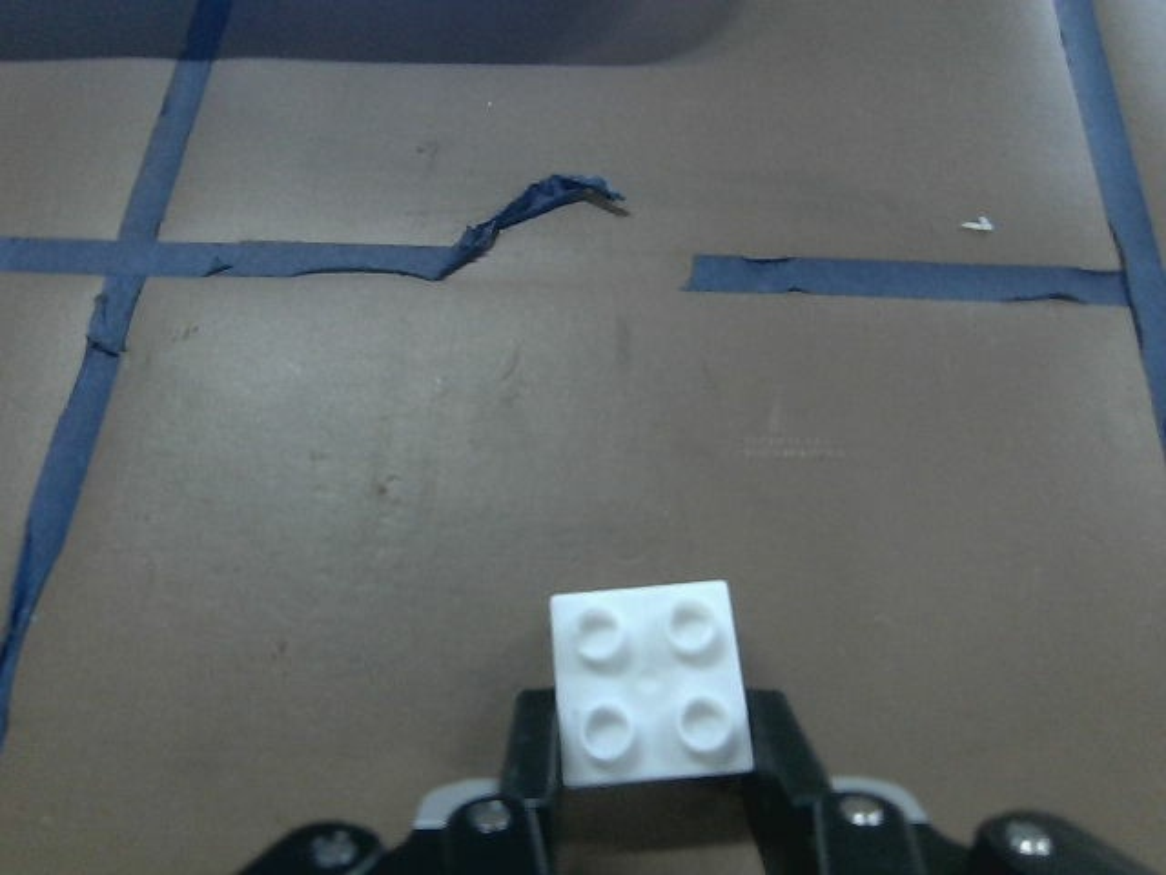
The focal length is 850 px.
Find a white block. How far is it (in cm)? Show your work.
Location: (649, 691)
Endpoints: (641, 587), (659, 779)
Apparent size = √((659 − 641)² + (779 − 587)²) = 193 px
Real size ≈ 3.2 cm
Depth = focal length × real size / apparent size = 850 × 3.2 / 193 = 14.1 cm
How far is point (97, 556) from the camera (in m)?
0.18
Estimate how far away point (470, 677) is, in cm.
16.5
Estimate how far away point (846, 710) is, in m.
0.16
